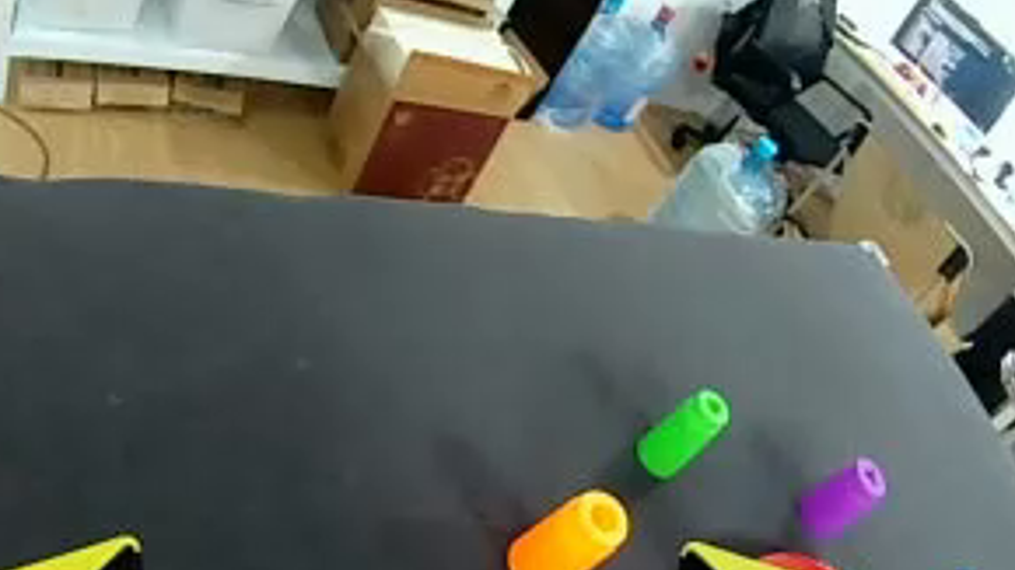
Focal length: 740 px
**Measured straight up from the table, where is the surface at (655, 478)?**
Around 0 millimeters

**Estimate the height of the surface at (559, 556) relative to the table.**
Around 24 millimeters

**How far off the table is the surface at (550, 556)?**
Around 21 millimeters

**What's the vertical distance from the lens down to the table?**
Around 271 millimeters

